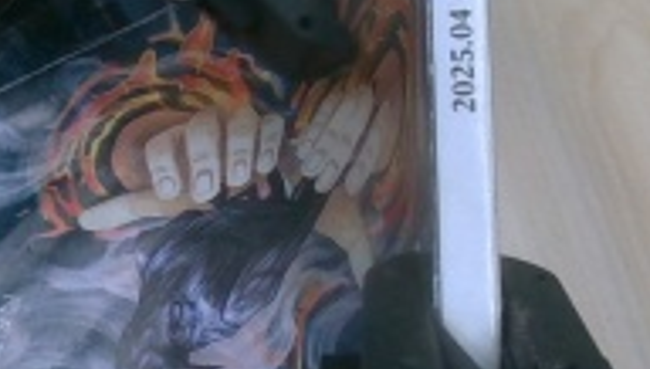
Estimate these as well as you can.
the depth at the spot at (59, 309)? 18.6 cm
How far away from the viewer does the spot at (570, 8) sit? 23.3 cm
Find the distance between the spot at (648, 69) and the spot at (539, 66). 3.3 cm
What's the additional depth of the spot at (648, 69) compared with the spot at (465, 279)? 13.1 cm
